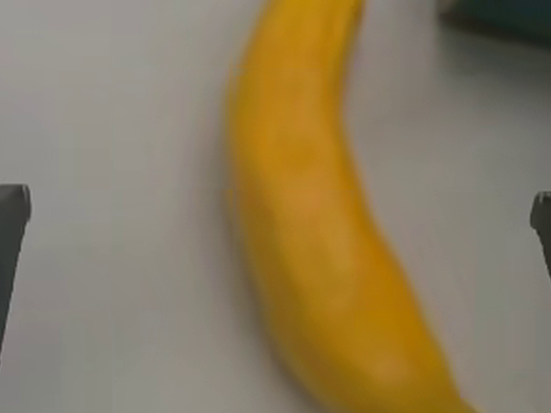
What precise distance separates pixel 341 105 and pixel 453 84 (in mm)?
40

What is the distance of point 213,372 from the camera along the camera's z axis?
0.642ft

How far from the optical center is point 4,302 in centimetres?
9.0

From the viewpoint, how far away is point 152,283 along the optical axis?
205 millimetres

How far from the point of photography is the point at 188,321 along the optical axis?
20.1 cm

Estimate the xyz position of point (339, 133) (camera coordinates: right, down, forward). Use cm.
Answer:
(1.9, -2.2, 22.3)

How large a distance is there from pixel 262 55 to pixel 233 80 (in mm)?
13

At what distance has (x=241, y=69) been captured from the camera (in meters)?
0.24

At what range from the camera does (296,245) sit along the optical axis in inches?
7.89

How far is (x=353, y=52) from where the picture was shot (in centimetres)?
24.9

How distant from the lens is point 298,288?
0.646 feet

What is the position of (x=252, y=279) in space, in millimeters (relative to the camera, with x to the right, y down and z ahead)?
(-6, 20, 208)

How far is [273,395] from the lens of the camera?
7.68 inches

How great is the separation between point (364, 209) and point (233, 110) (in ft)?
0.17

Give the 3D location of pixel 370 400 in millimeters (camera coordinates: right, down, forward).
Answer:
(23, 48, 189)
